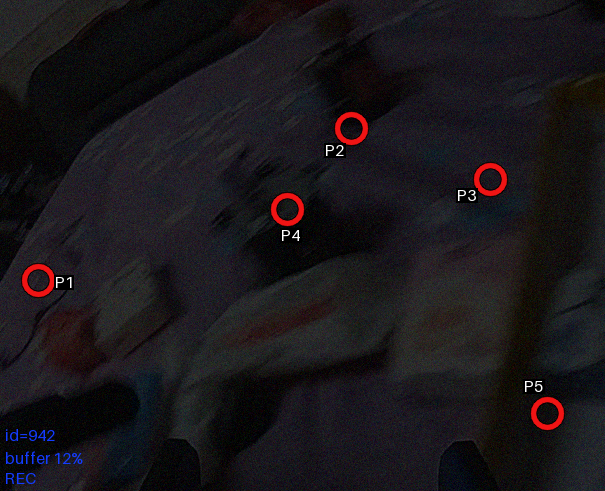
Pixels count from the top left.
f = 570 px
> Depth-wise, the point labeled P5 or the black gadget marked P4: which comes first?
the point labeled P5
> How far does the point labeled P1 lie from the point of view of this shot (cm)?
57.3 centimetres
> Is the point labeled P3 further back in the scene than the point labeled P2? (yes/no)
no
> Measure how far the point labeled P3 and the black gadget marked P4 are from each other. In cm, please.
12.0 centimetres
